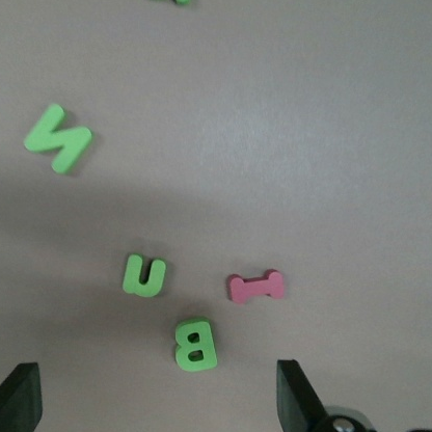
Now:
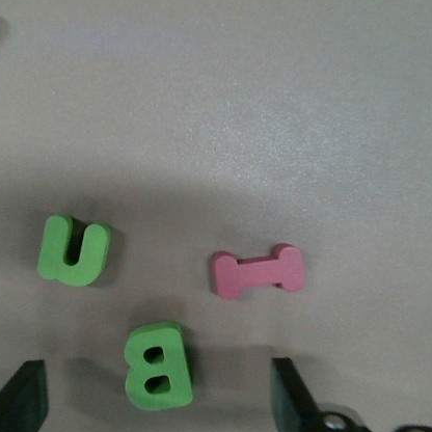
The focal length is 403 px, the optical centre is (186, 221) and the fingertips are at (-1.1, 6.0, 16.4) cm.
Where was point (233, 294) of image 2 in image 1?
[241, 300]
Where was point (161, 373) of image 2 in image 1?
[197, 349]
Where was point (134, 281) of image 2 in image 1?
[180, 292]
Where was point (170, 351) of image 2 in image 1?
[203, 335]
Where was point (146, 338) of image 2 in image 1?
[189, 327]
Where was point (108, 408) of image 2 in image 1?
[165, 369]
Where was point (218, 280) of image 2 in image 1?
[232, 292]
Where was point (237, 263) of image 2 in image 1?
[243, 281]
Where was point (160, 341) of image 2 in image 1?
[197, 329]
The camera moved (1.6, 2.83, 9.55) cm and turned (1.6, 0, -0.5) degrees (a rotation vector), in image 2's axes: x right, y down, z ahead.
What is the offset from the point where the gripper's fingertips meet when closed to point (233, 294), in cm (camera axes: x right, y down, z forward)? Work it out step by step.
Same point in image 1: (241, 300)
Lens distortion: small
Corrected for the turn = (241, 300) rotated by (-1.6, 0, 0.5) degrees = (241, 312)
Disparity in y = 312 - 294 = 18 px
Pixels from centre = 312 - 221 = 91 px
Depth = (focal length × move down - pixels from centre × move ahead) / disparity = (403 × 2.83 - 91 × 9.55) / 18 = (1140.49 - 869.05) / 18 = 271.44 / 18 = 15.1 cm
Right of the camera = (x - centre x) × depth / focal length = (233 - 186) × 15.1 / 403 = 1.8 cm
Down from the camera = (y - centre y) × depth / focal length = (294 - 221) × 15.1 / 403 = 2.7 cm
Offset = (right, down, depth) - fingertips = (1.8, 2.7, 15.1) - (-1.1, 6.0, 16.4) = (2.9, -3.3, -1.3) cm
Between the fingers? no
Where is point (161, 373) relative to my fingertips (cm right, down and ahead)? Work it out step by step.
Same point in image 1: (197, 349)
Lens distortion: small
Corrected for the turn = (197, 349) rotated by (-1.6, 0, 0.5) degrees = (196, 362)
Disparity in x = 196 - 161 = 35 px
Pixels from centre = 196 - 186 = 10 px
Depth = (focal length × move right - pixels from centre × move ahead) / disparity = (403 × 1.6 - 10 × 9.55) / 35 = (644.8 - 95.5) / 35 = 549.3 / 35 = 15.7 cm
Right of the camera = (x - centre x) × depth / focal length = (161 - 186) × 15.7 / 403 = -1.0 cm
Down from the camera = (y - centre y) × depth / focal length = (373 - 221) × 15.7 / 403 = 5.9 cm
Offset = (right, down, depth) - fingertips = (-1.0, 5.9, 15.7) - (-1.1, 6.0, 16.4) = (0.1, -0.1, -0.7) cm
Between the fingers? yes
